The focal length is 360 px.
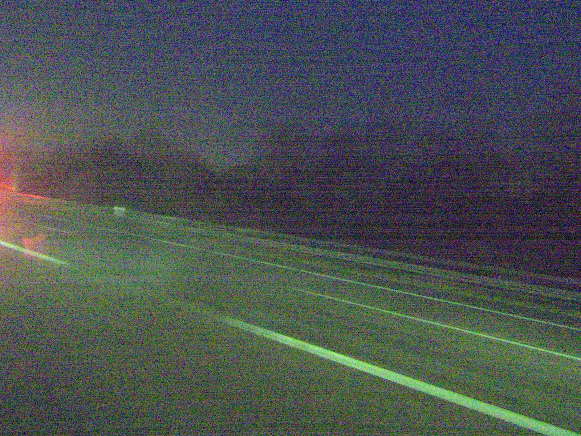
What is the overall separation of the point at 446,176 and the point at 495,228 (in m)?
4.73

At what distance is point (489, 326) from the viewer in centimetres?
782

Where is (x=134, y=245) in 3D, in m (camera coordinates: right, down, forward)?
(-6.22, 1.06, 14.29)

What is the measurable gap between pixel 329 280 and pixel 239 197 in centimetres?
1951

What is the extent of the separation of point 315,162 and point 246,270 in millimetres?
16564

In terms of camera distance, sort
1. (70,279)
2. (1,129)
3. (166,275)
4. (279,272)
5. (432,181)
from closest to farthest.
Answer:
(70,279), (166,275), (279,272), (432,181), (1,129)

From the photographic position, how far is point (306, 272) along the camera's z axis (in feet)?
44.1

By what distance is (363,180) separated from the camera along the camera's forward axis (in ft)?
86.8

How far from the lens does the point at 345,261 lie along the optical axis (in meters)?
16.7

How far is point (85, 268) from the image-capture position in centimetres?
800

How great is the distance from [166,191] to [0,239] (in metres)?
23.6

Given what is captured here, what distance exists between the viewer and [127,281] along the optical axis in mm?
7459

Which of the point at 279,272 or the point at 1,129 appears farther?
the point at 1,129

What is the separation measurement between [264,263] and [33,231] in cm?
880

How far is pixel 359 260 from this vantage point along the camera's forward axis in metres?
16.1

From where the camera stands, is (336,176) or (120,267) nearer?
(120,267)

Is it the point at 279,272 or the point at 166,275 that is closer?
the point at 166,275

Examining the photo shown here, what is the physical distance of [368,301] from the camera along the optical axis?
8.89 meters

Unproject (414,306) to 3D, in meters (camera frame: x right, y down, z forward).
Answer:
(3.11, 2.13, 8.90)

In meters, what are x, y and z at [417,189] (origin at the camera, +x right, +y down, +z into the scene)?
(7.82, -1.66, 22.07)

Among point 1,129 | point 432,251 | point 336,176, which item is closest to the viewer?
point 432,251

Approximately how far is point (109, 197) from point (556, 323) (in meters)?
37.2

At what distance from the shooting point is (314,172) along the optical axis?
89.3 feet
